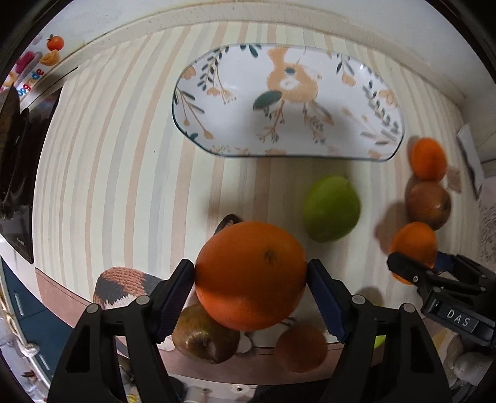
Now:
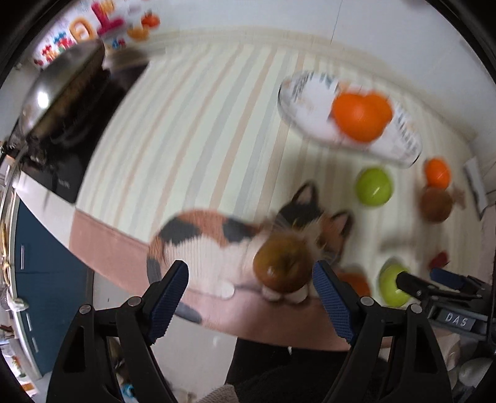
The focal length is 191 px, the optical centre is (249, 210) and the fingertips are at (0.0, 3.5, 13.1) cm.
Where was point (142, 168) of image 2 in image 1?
[65, 226]
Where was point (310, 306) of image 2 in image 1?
[258, 356]
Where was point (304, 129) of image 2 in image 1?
[216, 140]
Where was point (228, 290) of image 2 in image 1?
[169, 344]
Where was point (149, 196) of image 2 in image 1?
[77, 255]
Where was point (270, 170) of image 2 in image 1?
[177, 209]
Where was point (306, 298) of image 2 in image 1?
[251, 349]
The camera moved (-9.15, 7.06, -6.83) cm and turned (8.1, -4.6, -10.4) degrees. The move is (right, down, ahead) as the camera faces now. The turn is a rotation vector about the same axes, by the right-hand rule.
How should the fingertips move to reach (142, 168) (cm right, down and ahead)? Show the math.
In image 1: (65, 226)
Lens distortion: too large to triangulate
Depth by eye: about 27.8 cm
Right of the camera: about -17.9 cm
Down from the camera: about -6.9 cm
Offset = (right, down, depth) - fingertips = (-17.9, -6.9, 27.8) - (0.0, 3.5, 13.1) = (-17.9, -10.4, 14.7) cm
Between the fingers? no
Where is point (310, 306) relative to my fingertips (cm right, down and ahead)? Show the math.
In image 1: (258, 356)
Lens distortion: too large to triangulate
Depth by eye: about 22.3 cm
Right of the camera: about 8.2 cm
Down from the camera: about 13.0 cm
Offset = (right, down, depth) - fingertips = (8.2, 13.0, 22.3) - (0.0, 3.5, 13.1) = (8.2, 9.5, 9.2) cm
Between the fingers? no
